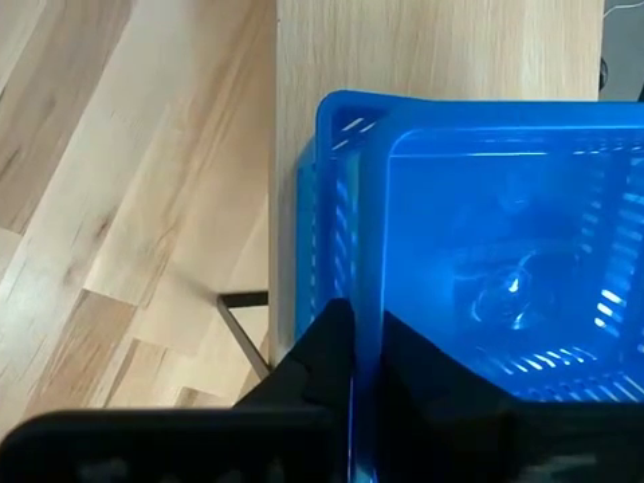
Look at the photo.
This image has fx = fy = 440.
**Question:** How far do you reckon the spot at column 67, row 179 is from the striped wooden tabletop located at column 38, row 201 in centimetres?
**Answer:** 2.3 centimetres

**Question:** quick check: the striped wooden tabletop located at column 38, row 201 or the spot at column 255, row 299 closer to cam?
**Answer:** the striped wooden tabletop located at column 38, row 201

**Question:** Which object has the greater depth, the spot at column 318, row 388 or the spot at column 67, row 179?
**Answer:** the spot at column 67, row 179

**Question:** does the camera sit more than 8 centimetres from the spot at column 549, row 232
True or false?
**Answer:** true

